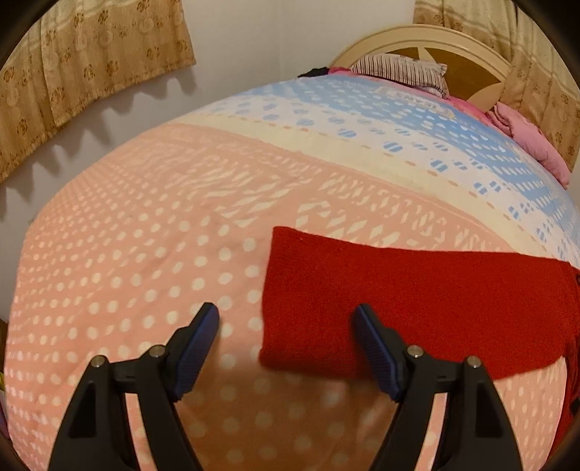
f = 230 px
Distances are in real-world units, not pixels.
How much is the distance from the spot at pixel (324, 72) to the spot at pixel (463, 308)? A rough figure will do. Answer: 174 cm
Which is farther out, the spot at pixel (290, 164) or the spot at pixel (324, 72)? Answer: The spot at pixel (324, 72)
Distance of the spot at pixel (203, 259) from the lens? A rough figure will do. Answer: 15 cm
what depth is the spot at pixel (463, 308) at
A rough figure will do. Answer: 12 cm
